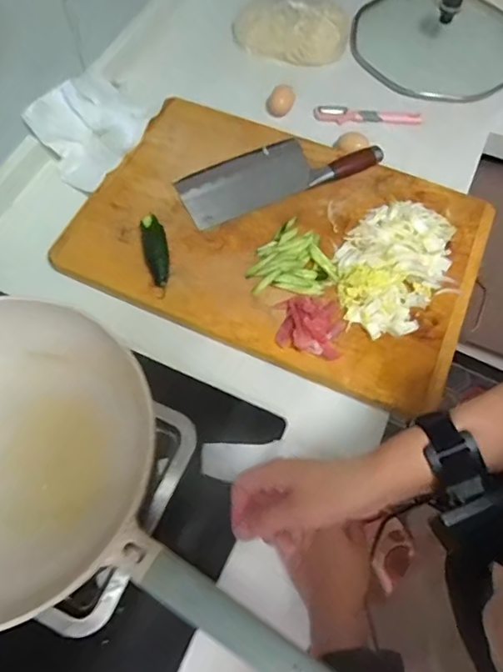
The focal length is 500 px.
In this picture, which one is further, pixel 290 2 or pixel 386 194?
pixel 290 2

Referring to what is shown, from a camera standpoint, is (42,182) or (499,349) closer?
(42,182)

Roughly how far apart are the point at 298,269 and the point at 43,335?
1.090ft

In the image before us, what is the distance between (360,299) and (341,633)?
389mm

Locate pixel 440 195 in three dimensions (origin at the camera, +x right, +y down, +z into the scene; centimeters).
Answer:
(28.8, -21.5, 76.6)

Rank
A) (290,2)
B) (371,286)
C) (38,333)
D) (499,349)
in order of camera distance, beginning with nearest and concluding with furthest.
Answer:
(38,333) < (371,286) < (290,2) < (499,349)

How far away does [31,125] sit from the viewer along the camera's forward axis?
2.455 feet

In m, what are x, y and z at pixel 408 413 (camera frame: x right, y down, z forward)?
(0.195, 0.097, 0.622)

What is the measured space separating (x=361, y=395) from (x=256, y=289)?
0.643 feet

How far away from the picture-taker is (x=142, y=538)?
0.426 meters

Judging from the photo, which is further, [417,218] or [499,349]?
[499,349]

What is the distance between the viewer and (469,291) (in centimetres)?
70.2

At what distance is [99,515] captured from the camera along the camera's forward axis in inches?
21.48

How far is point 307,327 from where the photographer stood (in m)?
0.640

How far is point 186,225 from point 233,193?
9.2cm

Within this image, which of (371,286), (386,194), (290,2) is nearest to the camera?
(371,286)

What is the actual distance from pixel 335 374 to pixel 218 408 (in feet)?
0.503

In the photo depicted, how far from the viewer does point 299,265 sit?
2.233ft

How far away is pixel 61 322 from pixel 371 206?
47.2cm

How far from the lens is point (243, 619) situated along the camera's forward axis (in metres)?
0.392

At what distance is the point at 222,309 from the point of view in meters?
0.669

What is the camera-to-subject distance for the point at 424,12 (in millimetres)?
915

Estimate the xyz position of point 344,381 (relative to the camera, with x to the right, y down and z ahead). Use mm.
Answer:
(117, 57, 633)
